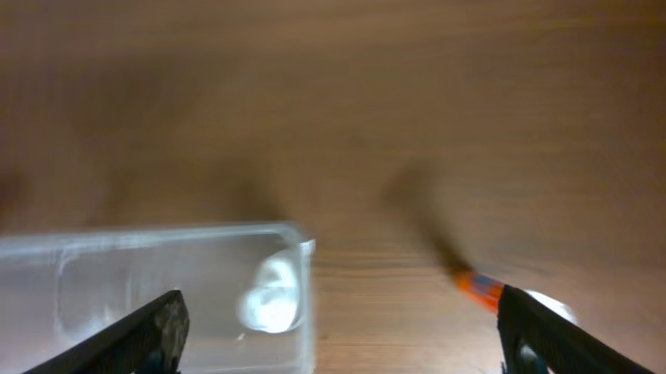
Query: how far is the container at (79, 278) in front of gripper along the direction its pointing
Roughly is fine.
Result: 23 cm.
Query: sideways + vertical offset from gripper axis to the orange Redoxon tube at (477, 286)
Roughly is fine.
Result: The alignment correction needed for the orange Redoxon tube at (477, 286) in the gripper frame is 15 cm to the right and 16 cm down.
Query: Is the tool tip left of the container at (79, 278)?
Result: no
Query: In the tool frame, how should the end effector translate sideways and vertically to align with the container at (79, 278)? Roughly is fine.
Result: Aligning the claw with the container at (79, 278) in the tool frame takes 29 cm to the left and 19 cm down.
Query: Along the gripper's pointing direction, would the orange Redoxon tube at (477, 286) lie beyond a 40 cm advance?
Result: no
